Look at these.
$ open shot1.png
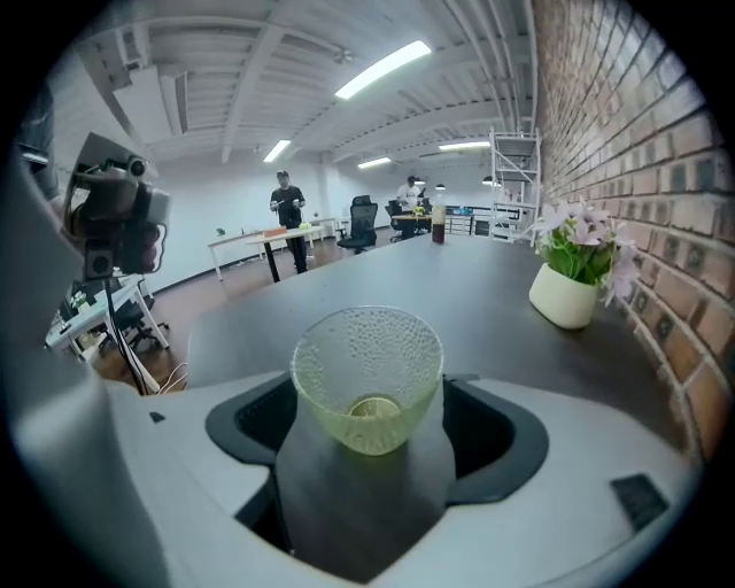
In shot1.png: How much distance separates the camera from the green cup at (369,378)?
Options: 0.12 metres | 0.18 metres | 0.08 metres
0.12 metres
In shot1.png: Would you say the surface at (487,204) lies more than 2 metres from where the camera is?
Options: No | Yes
Yes
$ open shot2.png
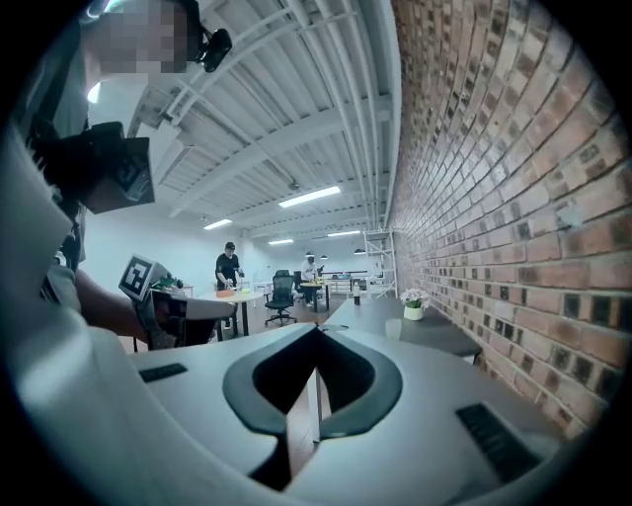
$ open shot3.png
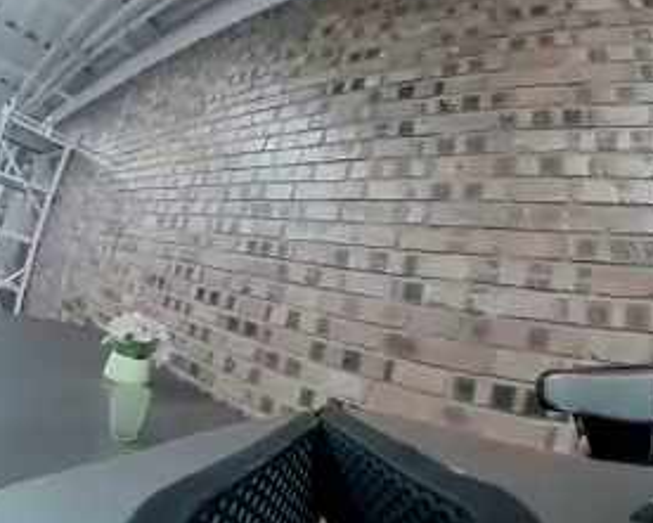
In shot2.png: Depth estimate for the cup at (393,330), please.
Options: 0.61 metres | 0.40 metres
0.61 metres
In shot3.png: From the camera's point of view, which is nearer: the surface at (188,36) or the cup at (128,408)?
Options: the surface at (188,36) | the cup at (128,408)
the cup at (128,408)
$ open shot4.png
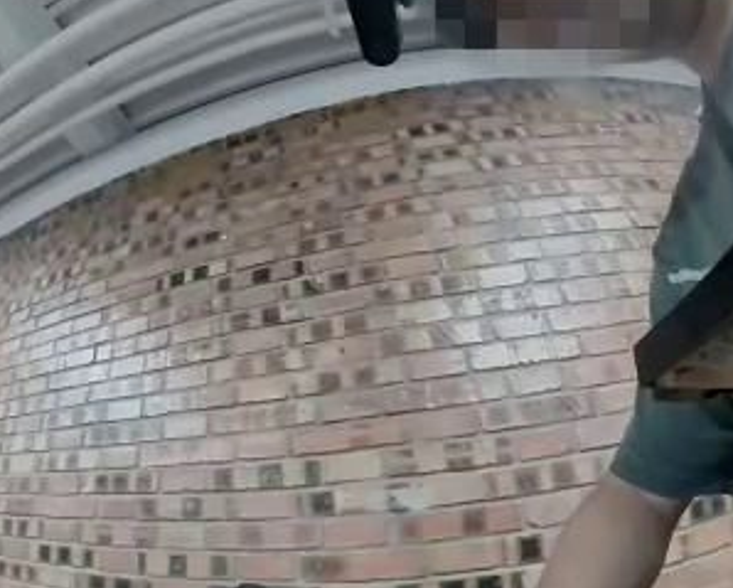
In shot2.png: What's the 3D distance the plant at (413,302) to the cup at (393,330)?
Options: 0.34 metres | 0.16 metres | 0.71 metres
0.34 metres
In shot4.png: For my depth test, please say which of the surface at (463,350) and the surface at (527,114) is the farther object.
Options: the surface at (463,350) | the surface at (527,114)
the surface at (527,114)
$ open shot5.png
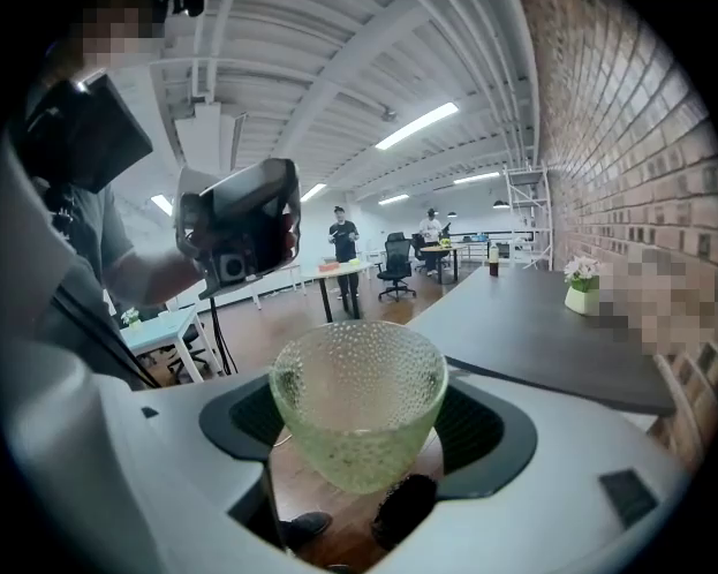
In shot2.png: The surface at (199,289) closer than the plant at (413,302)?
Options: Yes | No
No
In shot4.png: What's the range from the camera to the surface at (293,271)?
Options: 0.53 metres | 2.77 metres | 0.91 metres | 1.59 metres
0.91 metres
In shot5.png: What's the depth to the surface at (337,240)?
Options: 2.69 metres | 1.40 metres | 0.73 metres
2.69 metres
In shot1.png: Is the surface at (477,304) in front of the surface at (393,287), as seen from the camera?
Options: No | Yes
Yes
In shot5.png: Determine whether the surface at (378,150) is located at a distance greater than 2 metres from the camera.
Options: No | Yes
Yes
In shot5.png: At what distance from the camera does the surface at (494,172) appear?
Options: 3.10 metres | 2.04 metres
3.10 metres
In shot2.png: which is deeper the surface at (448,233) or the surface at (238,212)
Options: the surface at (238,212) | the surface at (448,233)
the surface at (238,212)
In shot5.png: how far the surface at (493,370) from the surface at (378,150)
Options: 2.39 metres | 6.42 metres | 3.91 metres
3.91 metres
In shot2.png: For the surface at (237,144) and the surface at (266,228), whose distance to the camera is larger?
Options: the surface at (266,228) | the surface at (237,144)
the surface at (266,228)
